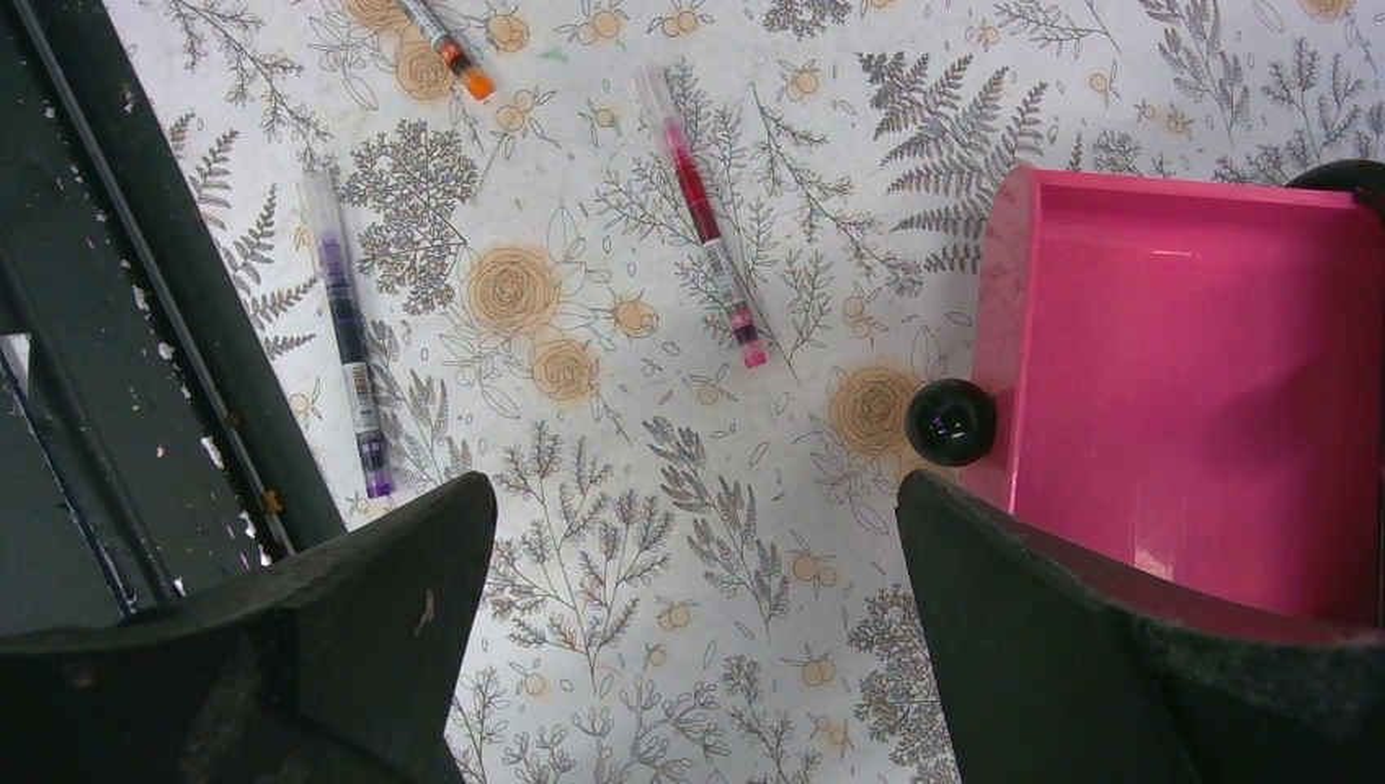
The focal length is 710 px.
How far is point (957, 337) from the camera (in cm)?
32.4
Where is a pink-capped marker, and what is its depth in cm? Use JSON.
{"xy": [650, 85], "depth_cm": 31.1}
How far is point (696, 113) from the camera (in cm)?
31.9
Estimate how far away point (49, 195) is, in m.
0.30
